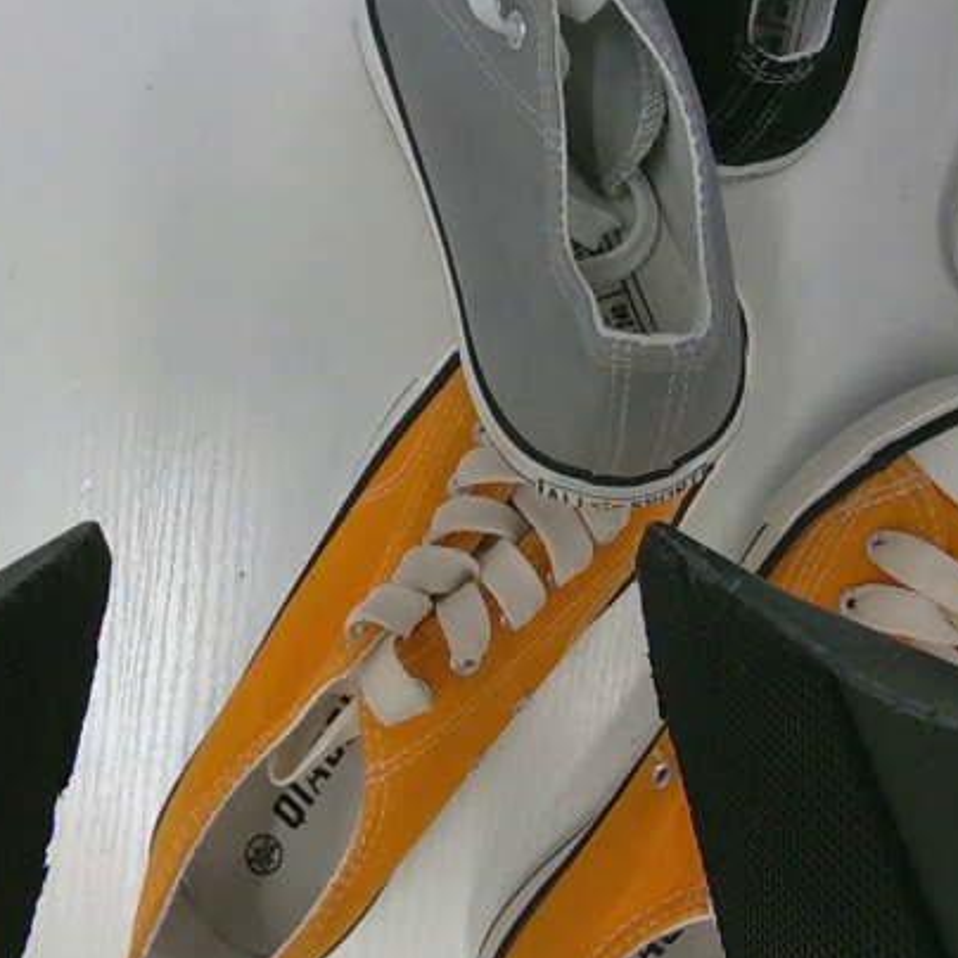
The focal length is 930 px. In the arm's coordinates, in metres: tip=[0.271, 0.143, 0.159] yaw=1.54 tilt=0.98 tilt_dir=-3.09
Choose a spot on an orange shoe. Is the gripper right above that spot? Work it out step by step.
Orange shoe: at (409, 648)
Spot straight below the gripper: (414, 537)
Offset right in the image: about 0.000 m
Offset up in the image: about -0.027 m
Image right, in the arm's axes = (cos(yaw), sin(yaw)) = (cos(1.54), sin(1.54)) = (0.031, 1.000)
Image up, in the arm's axes = (-sin(yaw), cos(yaw)) = (-1.000, 0.031)
Move = offset right * image right + offset up * image up = 0.000 * (0.031, 1.000) + (-0.027) * (-1.000, 0.031) = (0.027, -0.001) m
Target = tip + move = (0.271, 0.143) + (0.027, -0.001) = (0.298, 0.142) m
Length of the move = sqrt(0.027^2 + (-0.001)^2) = 0.027 m
Lined up (within 0.02 m)? 0.027 >= 0.02, so no
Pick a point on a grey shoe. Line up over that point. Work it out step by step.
Grey shoe: at (529, 69)
Spot straight below the gripper: (414, 537)
Offset right in the image: about 0.032 m
Offset up in the image: about 0.110 m
Image right, in the arm's axes = (cos(yaw), sin(yaw)) = (cos(1.54), sin(1.54)) = (0.031, 1.000)
Image up, in the arm's axes = (-sin(yaw), cos(yaw)) = (-1.000, 0.031)
Move = offset right * image right + offset up * image up = 0.032 * (0.031, 1.000) + 0.110 * (-1.000, 0.031) = (-0.109, 0.035) m
Target = tip + move = (0.271, 0.143) + (-0.109, 0.035) = (0.162, 0.178) m
Length of the move = sqrt((-0.109)^2 + 0.035^2) = 0.114 m
Lined up before moving (within 0.02 m)? 0.114 >= 0.02, so no
